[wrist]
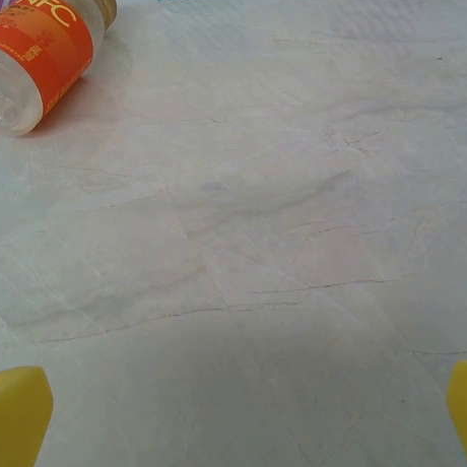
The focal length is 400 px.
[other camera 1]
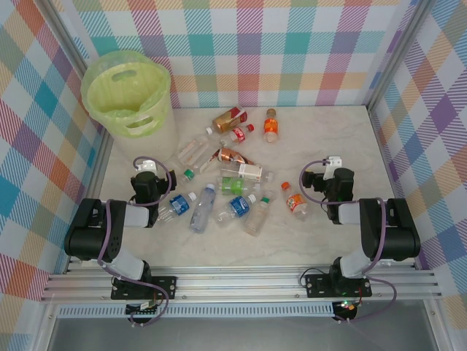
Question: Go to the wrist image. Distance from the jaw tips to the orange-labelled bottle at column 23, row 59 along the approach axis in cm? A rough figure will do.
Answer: 17 centimetres

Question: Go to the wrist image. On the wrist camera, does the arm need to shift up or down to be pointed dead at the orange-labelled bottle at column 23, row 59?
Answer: up

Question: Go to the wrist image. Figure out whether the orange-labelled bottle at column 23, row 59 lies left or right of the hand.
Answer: left

